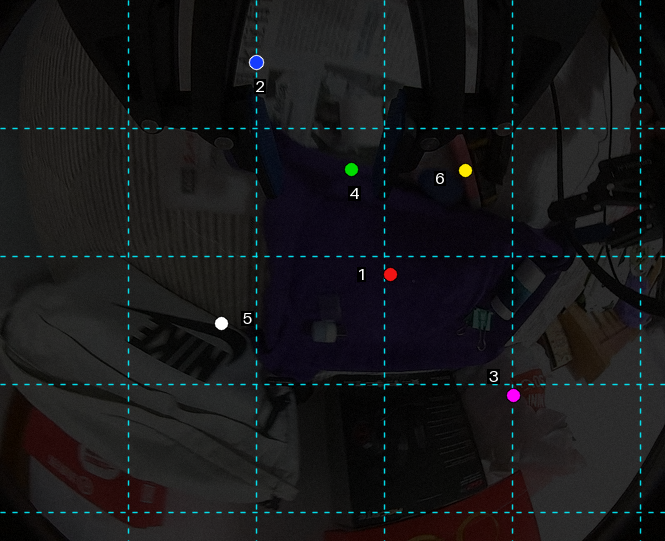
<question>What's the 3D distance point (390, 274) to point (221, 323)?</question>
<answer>About 182 mm</answer>
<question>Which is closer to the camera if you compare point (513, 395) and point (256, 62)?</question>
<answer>Point (256, 62)</answer>
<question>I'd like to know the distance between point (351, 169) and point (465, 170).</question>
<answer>About 93 mm</answer>
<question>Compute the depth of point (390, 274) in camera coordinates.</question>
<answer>About 239 mm</answer>
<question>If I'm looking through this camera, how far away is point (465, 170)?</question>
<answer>About 171 mm</answer>
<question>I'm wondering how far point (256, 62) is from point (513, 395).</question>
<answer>About 495 mm</answer>
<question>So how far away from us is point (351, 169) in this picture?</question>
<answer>About 167 mm</answer>
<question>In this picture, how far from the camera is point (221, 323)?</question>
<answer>About 252 mm</answer>
